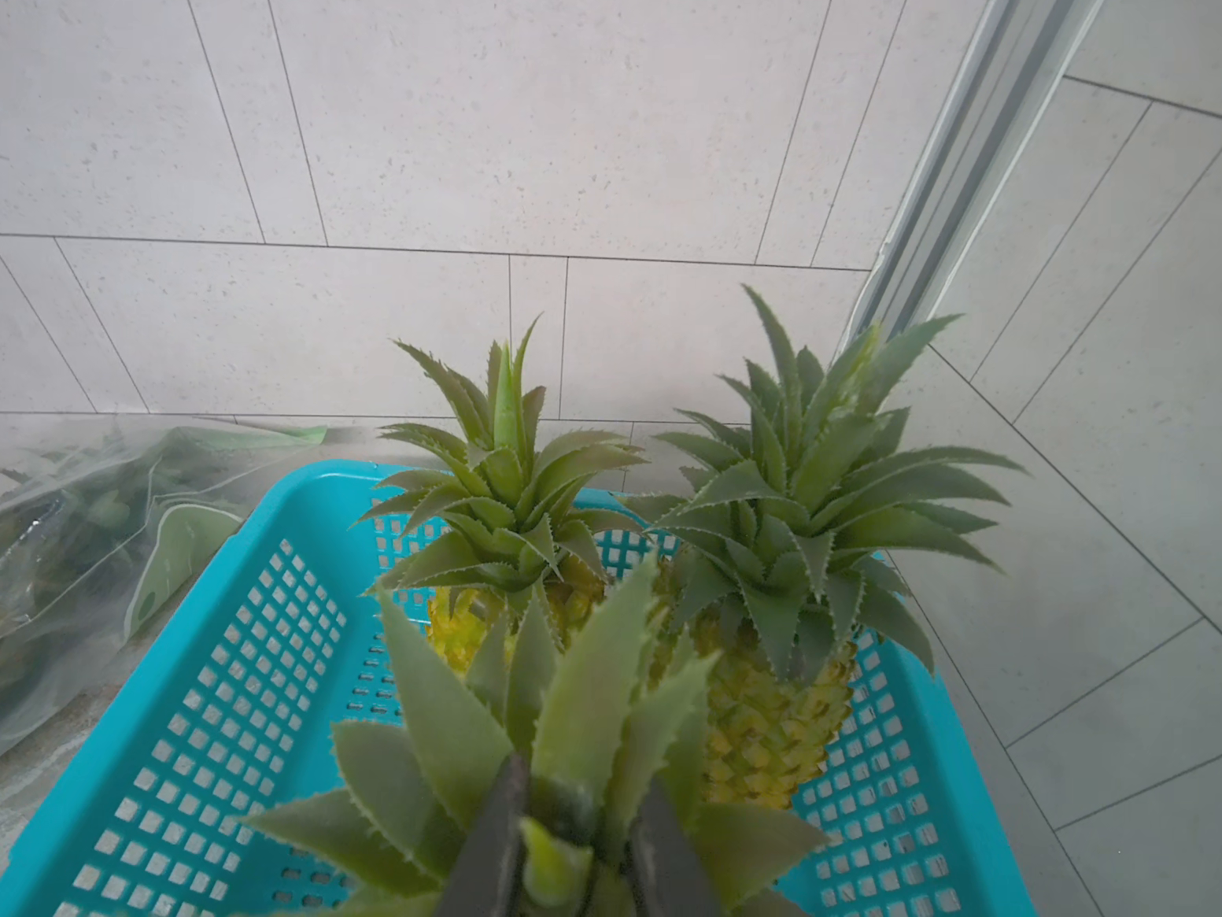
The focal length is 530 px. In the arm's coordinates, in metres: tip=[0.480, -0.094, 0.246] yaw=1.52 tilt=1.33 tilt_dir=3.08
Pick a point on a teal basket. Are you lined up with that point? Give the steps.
Teal basket: at (267, 663)
Spot straight below the gripper: (574, 776)
Offset right in the image ≈ -0.168 m
Offset up in the image ≈ 0.125 m
Image right, in the arm's axes = (cos(yaw), sin(yaw)) = (cos(1.52), sin(1.52)) = (0.051, 0.999)
Image up, in the arm's axes = (-sin(yaw), cos(yaw)) = (-0.999, 0.051)
Move = offset right × image right + offset up × image up = -0.168 × (0.051, 0.999) + 0.125 × (-0.999, 0.051) = (-0.133, -0.161) m
New position = tip + move = (0.480, -0.094) + (-0.133, -0.161) = (0.347, -0.255) m
Distance to move = √((-0.133)² + (-0.161)²) = 0.209 m
Lined up (within 0.02 m)? 0.209 ≥ 0.02, so no
